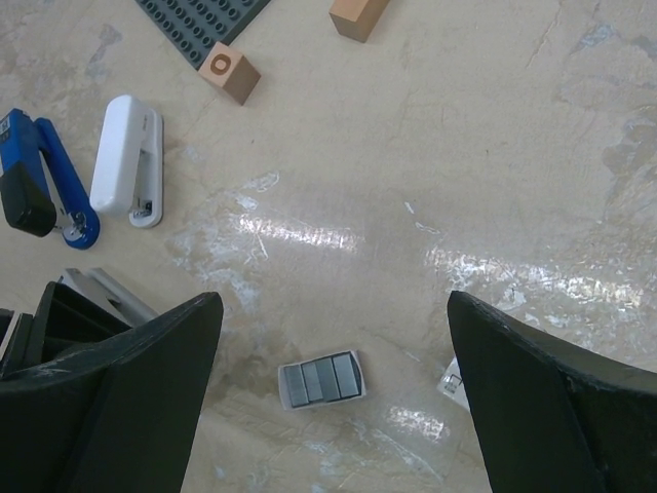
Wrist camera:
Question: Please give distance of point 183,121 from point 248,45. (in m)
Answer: About 0.086 m.

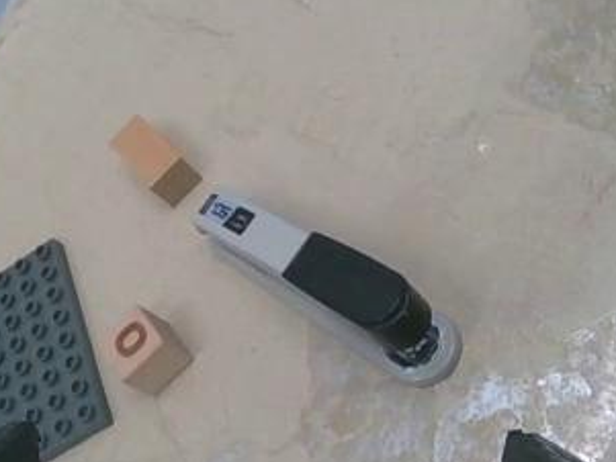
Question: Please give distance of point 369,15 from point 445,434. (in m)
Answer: About 0.247 m.

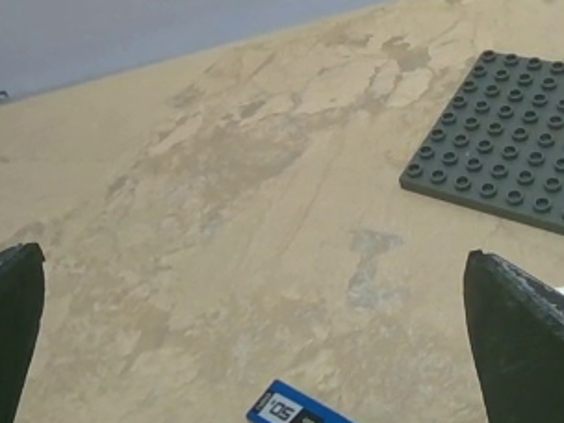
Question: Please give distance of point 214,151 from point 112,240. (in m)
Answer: About 0.096 m.

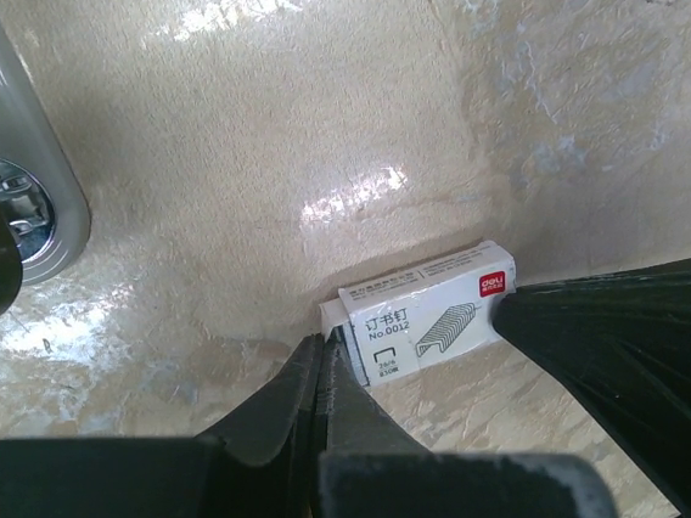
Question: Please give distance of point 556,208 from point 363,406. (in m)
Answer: About 0.115 m.

